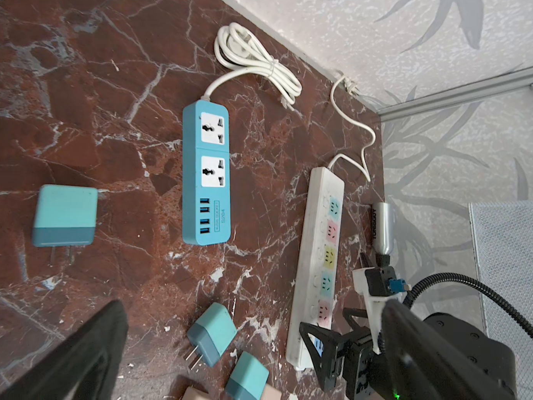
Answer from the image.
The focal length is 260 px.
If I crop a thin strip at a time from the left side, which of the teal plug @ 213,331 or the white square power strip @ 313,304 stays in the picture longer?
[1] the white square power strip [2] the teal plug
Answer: [1]
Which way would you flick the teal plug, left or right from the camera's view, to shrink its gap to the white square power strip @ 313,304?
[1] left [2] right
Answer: [2]
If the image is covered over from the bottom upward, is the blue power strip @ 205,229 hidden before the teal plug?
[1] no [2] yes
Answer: [1]
